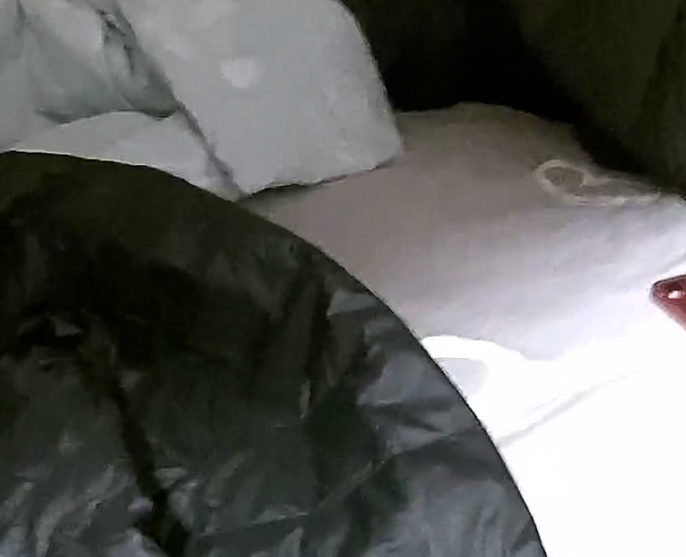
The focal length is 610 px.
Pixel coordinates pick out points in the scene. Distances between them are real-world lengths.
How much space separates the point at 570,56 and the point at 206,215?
0.42m

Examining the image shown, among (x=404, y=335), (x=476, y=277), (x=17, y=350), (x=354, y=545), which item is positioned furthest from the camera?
(x=476, y=277)

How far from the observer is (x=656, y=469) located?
0.22m

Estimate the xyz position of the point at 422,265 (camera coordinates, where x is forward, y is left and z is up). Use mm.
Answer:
(397, -52, 10)

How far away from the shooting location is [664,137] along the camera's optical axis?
44.9 centimetres

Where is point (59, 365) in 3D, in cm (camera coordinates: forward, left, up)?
(27.7, 14.1, -4.1)

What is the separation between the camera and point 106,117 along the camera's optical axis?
1.629 ft

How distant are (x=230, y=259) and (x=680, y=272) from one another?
29.5 cm

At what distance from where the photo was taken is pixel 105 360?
0.920ft

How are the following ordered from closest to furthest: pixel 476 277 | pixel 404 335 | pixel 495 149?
pixel 404 335, pixel 476 277, pixel 495 149

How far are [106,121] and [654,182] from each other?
1.606 ft

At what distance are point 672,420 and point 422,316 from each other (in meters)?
0.15

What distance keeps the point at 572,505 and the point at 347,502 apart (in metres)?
0.09

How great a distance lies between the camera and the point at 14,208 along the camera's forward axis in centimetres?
31.9

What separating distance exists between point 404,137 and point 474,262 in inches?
12.57

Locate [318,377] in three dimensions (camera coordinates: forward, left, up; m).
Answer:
(0.234, 0.009, -0.038)

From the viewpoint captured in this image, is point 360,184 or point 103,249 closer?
point 103,249

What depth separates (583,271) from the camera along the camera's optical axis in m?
0.37

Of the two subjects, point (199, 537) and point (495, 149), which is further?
point (495, 149)

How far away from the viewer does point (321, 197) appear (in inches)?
20.64

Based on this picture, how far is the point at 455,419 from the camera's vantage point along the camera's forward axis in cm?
19.5

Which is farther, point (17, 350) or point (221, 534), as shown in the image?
point (17, 350)

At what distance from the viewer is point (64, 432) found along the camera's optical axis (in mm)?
237
